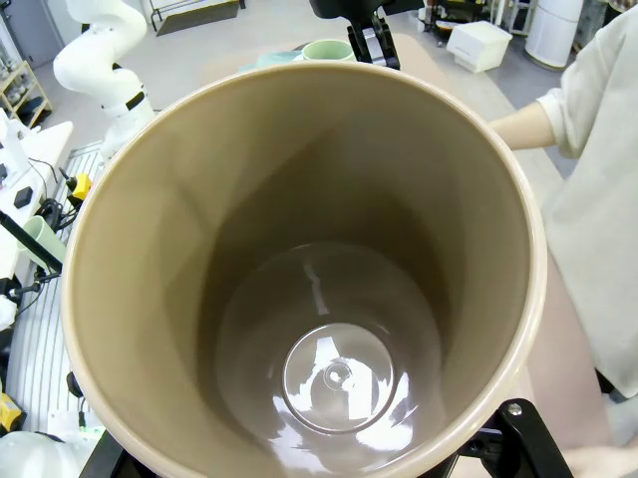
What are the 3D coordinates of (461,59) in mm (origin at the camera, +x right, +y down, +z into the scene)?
(990, -1363, 2244)

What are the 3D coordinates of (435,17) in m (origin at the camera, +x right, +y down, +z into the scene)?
(0.931, -1.933, 2.510)

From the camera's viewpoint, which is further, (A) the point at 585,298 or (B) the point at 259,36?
(B) the point at 259,36

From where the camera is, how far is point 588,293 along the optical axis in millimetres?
407

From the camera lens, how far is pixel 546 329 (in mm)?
431

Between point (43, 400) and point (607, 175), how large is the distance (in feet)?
3.438

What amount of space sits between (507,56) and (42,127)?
408.7 centimetres

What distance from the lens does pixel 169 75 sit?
8.347 feet

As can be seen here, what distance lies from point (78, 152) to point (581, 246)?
1.293m

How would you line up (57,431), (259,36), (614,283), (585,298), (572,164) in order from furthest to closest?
(259,36) > (572,164) > (57,431) > (585,298) > (614,283)

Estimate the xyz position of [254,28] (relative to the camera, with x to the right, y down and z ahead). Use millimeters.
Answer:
(-641, -2028, 2881)

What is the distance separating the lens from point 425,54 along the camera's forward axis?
833 millimetres

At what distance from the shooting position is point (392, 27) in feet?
8.913

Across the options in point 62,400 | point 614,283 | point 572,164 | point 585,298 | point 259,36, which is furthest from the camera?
point 259,36

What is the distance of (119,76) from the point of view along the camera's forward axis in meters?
0.663

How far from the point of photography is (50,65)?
10.701 ft

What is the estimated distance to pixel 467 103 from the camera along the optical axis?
207.2 cm

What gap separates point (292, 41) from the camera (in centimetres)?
265.3

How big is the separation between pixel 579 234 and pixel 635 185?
0.127 meters

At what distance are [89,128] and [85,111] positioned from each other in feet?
1.192

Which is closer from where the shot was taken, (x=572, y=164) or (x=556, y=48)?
(x=572, y=164)

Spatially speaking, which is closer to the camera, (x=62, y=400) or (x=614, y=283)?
(x=614, y=283)

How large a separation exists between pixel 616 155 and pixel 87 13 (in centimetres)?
92.5
